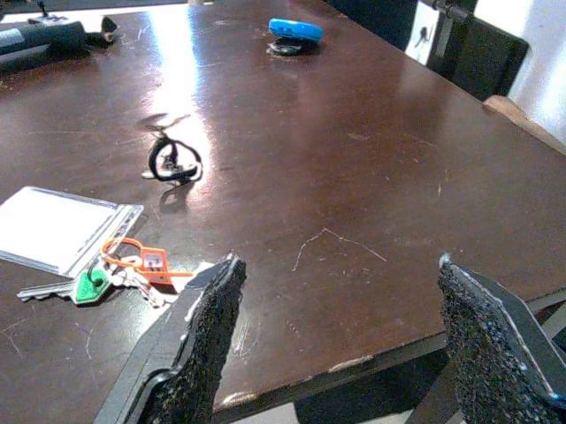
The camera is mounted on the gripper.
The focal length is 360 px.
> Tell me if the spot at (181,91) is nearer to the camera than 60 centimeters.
Yep.
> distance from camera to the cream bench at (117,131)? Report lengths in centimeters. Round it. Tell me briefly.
I don't see any cream bench in this image.
